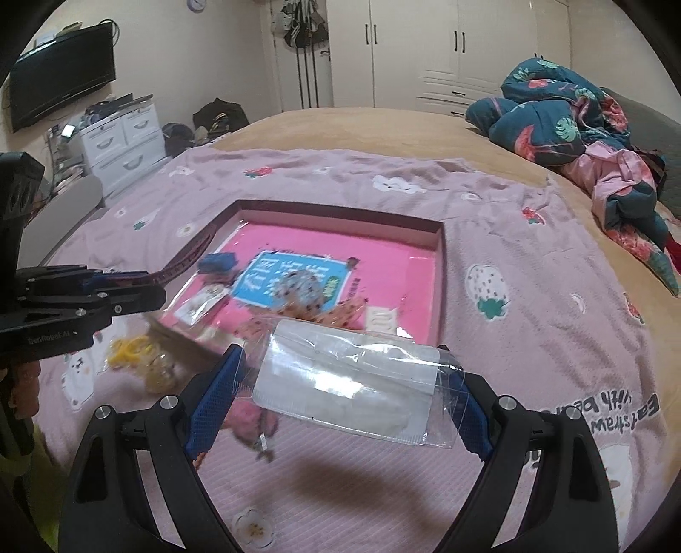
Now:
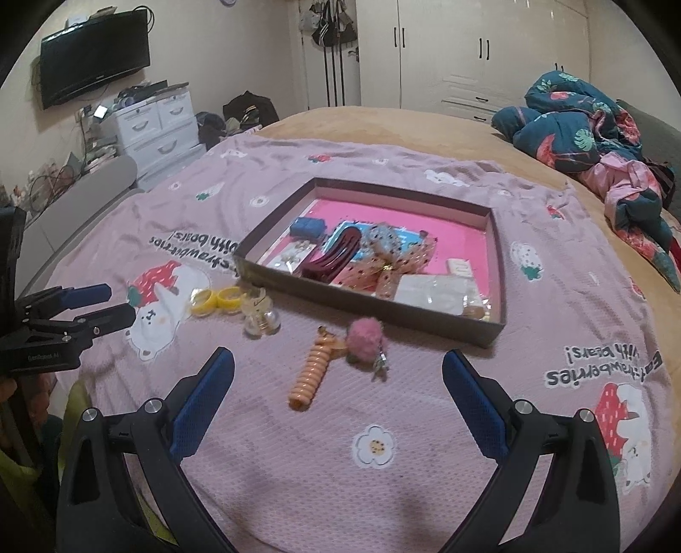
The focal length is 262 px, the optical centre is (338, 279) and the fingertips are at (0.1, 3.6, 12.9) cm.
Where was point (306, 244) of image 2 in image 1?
[220, 288]
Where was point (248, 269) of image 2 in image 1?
[152, 320]
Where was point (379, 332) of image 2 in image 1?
[257, 410]
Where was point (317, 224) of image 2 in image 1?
[227, 259]
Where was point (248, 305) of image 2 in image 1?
[143, 364]
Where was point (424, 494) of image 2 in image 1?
out of view
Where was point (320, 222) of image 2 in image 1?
[230, 256]
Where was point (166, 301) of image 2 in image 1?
[91, 349]
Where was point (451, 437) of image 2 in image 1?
[341, 534]
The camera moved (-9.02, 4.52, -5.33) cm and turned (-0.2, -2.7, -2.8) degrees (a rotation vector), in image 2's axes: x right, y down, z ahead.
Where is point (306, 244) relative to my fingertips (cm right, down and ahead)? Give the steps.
Match in image 1: (220, 288)
Lens distortion: too large to triangulate
Estimated depth ≈ 33.5 cm
Right of the camera = (x - centre x) · depth / focal length = (306 - 338) · 33.5 / 262 = -4.1 cm
Down from the camera = (y - centre y) · depth / focal length = (244 - 279) · 33.5 / 262 = -4.5 cm
From the fingertips = (right, down, depth) - fingertips = (-4.1, -4.5, 33.5) - (0.1, 3.6, 12.9) = (-4.2, -8.1, 20.6) cm
Would closing now pinch that exact spot? no
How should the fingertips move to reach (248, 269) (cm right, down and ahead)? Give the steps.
Match in image 1: (152, 320)
Lens distortion: too large to triangulate
Estimated depth ≈ 29.0 cm
Right of the camera ≈ -10.3 cm
Down from the camera ≈ -1.1 cm
From the fingertips = (right, down, depth) - fingertips = (-10.3, -1.1, 29.0) - (0.1, 3.6, 12.9) = (-10.4, -4.7, 16.1) cm
Would closing now pinch that exact spot? no
